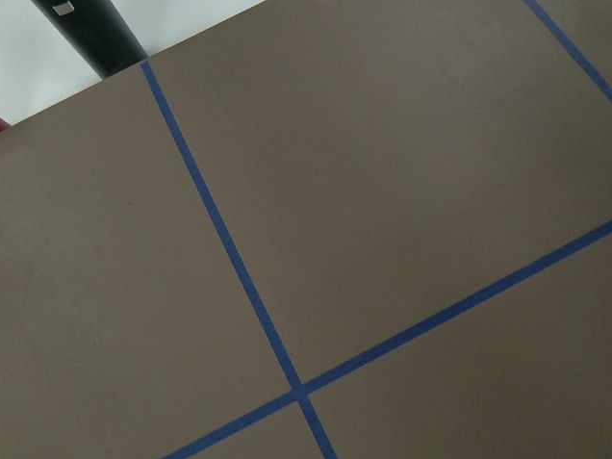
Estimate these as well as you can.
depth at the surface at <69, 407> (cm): 41.0
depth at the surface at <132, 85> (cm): 50.1
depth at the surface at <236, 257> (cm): 43.4
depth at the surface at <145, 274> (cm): 43.8
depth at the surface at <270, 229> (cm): 43.8
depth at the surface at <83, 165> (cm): 47.9
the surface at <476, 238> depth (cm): 41.5
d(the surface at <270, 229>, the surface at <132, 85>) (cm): 23.6
